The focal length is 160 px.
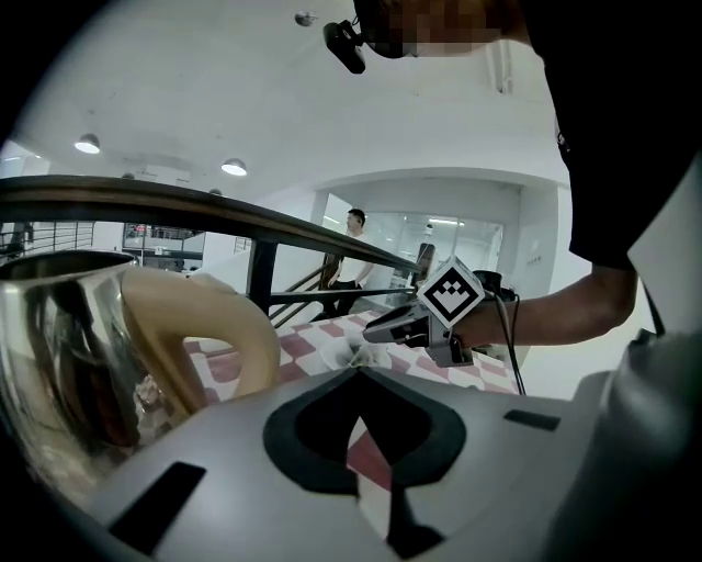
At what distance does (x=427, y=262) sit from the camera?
5.714 ft

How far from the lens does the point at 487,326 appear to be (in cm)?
19.0

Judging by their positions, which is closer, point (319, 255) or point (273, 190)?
point (319, 255)

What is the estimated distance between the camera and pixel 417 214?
3622 mm

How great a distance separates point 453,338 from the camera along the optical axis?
0.210 m

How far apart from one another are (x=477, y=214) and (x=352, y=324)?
3.491 m

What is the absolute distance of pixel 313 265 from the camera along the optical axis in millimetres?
2457

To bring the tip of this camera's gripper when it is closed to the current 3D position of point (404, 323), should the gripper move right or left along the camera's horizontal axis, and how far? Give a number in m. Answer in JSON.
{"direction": "right", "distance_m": 0.068}

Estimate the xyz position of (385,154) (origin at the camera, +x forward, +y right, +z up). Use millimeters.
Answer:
(1878, 442, 1725)

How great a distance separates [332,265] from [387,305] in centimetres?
228.0

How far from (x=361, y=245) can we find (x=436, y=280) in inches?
21.04

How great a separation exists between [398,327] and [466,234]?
12.655ft

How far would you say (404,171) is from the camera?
180.1 cm

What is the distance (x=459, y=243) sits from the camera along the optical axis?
10.486 feet

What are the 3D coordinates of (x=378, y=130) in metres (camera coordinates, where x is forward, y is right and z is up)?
(1.883, 0.382, 2.212)

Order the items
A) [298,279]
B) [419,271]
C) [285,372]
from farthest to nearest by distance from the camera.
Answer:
[298,279]
[419,271]
[285,372]

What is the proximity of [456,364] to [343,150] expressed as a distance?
3070mm

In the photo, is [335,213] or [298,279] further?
[335,213]

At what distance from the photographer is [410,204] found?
338.7 centimetres

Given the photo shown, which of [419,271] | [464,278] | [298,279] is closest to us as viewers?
[464,278]

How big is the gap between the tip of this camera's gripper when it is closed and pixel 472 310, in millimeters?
181

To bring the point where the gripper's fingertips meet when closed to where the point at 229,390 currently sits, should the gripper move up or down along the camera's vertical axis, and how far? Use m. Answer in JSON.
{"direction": "down", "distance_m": 0.103}

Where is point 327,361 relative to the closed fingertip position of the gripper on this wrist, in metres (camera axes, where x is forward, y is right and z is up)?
(0.204, -0.059, -0.107)

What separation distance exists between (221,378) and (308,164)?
3610 millimetres

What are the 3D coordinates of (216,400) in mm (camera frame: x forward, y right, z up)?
(157, -183, -159)

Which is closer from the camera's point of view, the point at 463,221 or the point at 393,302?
the point at 463,221

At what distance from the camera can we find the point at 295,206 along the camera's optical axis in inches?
139.67
